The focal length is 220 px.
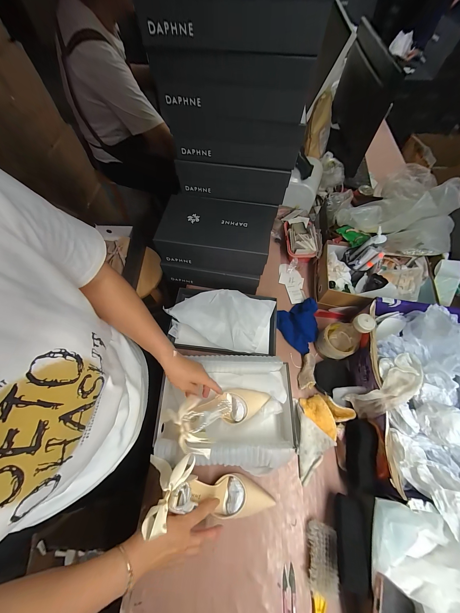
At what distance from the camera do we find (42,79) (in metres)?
1.009

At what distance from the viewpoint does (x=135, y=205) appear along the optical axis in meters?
1.478

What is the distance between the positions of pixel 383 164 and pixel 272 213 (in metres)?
0.827

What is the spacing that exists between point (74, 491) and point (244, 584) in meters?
0.377

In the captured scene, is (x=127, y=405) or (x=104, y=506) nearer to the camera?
(x=127, y=405)

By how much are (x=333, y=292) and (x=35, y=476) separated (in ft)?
2.104

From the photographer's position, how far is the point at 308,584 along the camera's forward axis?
410 millimetres

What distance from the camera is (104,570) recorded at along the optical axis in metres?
0.303

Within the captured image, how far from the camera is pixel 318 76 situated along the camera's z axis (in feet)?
2.057

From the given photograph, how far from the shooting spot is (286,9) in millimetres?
333

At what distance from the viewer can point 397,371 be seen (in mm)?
444

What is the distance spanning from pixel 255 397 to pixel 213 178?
1.918 feet

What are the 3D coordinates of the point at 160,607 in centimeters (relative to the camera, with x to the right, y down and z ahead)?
(-12.9, 56.0, 40.5)

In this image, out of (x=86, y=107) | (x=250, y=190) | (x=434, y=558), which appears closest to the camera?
(x=434, y=558)

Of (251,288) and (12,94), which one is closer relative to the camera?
(251,288)

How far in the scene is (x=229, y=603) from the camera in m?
0.406

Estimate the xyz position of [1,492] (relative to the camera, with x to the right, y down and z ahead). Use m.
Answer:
(-0.192, 0.156, 0.182)

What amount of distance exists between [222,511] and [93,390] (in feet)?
1.322

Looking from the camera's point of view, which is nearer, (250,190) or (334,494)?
(334,494)

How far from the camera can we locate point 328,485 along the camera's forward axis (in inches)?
19.20

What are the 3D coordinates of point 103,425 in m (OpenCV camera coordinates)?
(-0.179, 0.168, 0.308)

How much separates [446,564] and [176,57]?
0.967 meters

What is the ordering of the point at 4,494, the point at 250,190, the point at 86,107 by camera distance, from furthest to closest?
the point at 86,107 → the point at 250,190 → the point at 4,494
